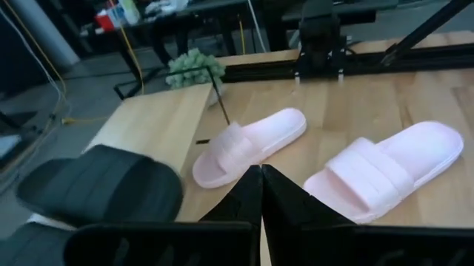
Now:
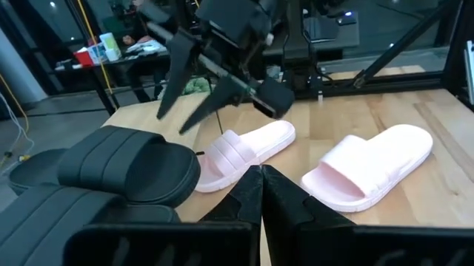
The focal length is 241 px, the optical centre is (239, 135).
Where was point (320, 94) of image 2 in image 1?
[340, 74]
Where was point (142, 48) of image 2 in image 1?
[160, 8]
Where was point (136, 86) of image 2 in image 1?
[158, 48]
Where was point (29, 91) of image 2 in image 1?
[61, 55]
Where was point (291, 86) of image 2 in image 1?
[308, 64]
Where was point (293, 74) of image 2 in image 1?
[311, 50]
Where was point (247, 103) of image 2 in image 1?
[262, 80]
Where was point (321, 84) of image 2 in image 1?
[344, 60]
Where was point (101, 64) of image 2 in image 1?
[121, 28]
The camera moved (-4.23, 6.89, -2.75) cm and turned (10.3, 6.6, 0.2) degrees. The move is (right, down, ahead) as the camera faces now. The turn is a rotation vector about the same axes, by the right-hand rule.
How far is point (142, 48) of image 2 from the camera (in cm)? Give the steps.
Match in image 1: (160, 8)
Lens distortion: small
Without the rotation = (160, 8) rotated by (-10.3, -6.6, -0.2) degrees = (135, 55)
Disparity in x = 135 − 142 = -7 px, too small to triangulate
Depth ≈ 232.6 cm
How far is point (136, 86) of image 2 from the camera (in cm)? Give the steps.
Match in image 1: (158, 48)
Lens distortion: small
Without the rotation = (158, 48) rotated by (-10.3, -6.6, -0.2) degrees = (130, 92)
Disparity in x = 130 − 136 = -6 px, too small to triangulate
Depth ≈ 287.5 cm
